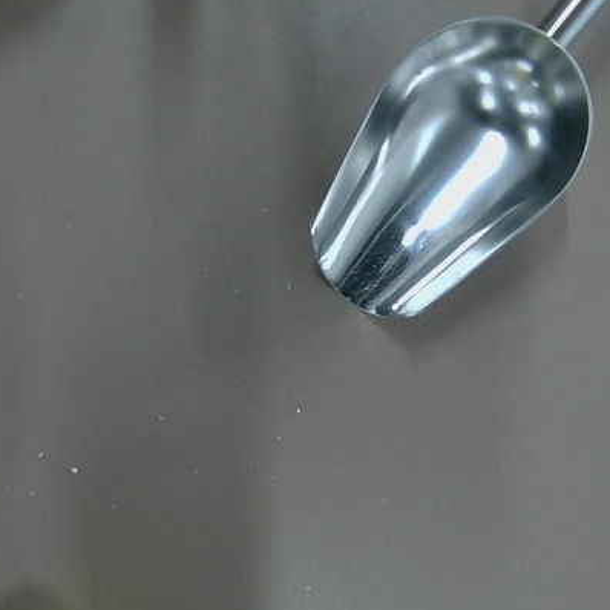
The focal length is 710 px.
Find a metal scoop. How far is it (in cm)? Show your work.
Position in the image: (457, 163)
Opposite edges: (407, 56), (552, 201)
Size in pixels = sqrt((552 - 407)**2 + (201 - 56)**2) = 205 px
Real size ~ 9.5 cm
Depth = focal length * real size / size in pixels = 710 * 9.5 / 205 = 32.9 cm
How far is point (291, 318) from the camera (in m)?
0.363
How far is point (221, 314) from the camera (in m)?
0.365
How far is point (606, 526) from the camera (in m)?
0.344
